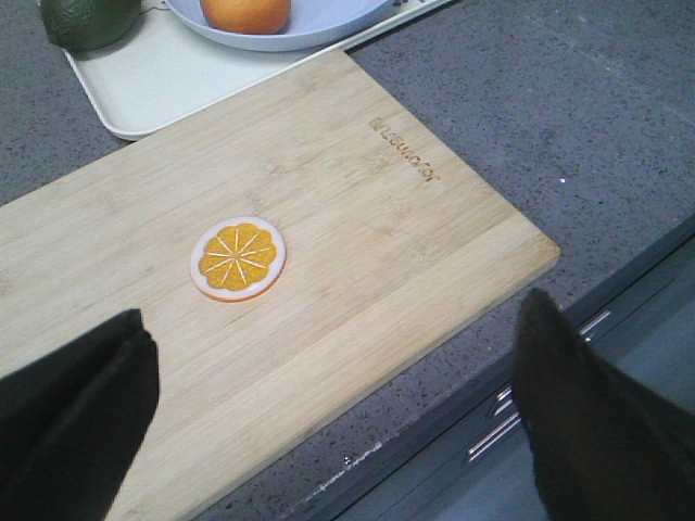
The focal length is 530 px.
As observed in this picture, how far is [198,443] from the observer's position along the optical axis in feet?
0.864

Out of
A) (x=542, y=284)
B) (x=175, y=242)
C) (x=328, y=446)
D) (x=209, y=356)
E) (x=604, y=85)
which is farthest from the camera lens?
(x=604, y=85)

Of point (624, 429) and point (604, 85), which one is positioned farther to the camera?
point (604, 85)

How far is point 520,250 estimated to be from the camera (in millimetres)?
312

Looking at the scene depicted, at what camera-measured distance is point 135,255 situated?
0.328 metres

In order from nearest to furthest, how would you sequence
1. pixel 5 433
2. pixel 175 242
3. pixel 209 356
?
pixel 5 433 < pixel 209 356 < pixel 175 242

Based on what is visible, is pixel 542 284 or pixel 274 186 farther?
pixel 274 186

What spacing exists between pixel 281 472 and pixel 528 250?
18.2 cm

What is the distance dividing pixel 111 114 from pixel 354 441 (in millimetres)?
313

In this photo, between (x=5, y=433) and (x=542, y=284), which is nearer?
(x=5, y=433)

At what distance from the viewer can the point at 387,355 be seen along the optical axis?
28.3 centimetres

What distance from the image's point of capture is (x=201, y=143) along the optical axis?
14.95 inches

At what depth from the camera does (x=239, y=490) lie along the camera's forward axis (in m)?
0.258

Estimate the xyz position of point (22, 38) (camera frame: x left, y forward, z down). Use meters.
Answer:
(0.299, 0.492, -0.182)

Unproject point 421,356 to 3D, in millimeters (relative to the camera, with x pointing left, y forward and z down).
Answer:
(-40, 291, 66)

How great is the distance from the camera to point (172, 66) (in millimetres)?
449

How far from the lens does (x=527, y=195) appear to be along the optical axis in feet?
1.120

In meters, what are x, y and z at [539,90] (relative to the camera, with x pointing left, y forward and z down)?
(-0.139, 0.392, -0.107)

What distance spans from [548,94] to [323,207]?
0.618 feet

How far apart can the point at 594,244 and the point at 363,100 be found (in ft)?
0.617

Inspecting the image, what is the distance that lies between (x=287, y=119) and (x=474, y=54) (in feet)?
0.519

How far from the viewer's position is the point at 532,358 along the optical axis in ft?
0.320

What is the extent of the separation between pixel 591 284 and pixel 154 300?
25.1 cm
